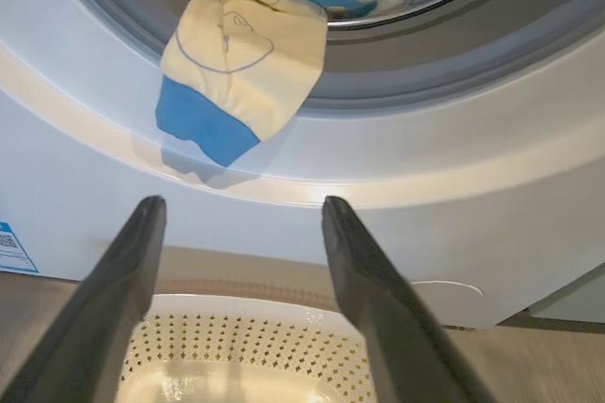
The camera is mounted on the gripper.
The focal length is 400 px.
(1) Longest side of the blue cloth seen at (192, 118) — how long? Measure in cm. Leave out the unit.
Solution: 6.1
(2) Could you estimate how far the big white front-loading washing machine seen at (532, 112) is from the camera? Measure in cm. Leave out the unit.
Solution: 24.2
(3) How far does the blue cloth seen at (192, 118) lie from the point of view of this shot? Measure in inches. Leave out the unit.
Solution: 9.5
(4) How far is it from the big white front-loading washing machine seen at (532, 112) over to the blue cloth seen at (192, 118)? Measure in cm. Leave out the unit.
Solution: 20.8
